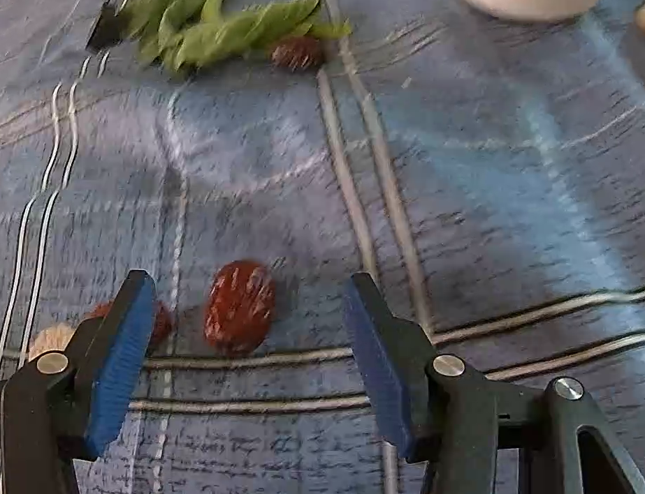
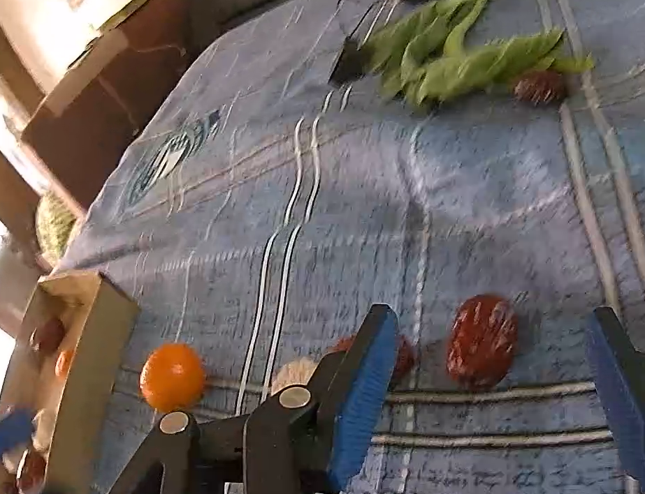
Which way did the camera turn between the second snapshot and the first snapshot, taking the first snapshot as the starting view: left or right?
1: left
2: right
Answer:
1
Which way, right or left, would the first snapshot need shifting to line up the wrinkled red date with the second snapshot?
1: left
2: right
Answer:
2
